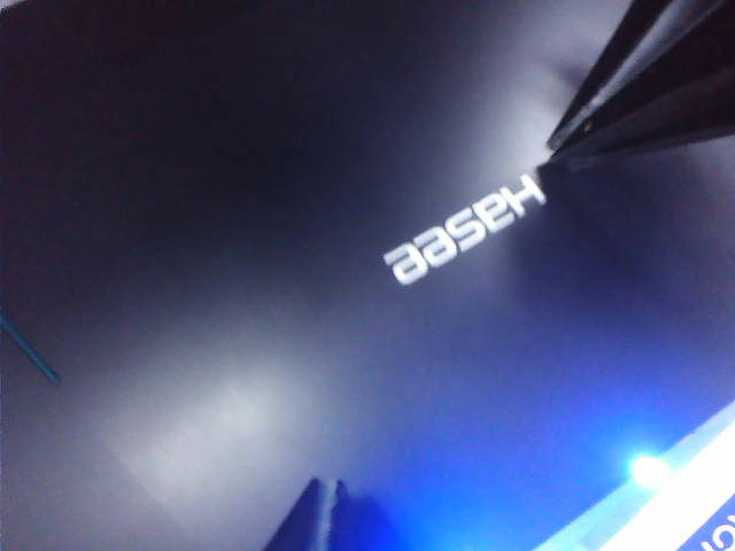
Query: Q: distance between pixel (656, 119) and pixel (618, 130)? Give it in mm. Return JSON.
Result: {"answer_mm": 9}
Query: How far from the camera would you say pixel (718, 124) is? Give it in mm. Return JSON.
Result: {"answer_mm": 101}
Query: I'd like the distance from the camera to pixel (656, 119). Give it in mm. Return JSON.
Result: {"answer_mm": 112}
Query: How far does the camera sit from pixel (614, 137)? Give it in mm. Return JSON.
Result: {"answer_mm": 120}
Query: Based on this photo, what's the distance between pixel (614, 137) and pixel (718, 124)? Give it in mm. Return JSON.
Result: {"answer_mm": 22}
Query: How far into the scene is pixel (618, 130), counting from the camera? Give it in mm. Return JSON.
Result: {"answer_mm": 119}
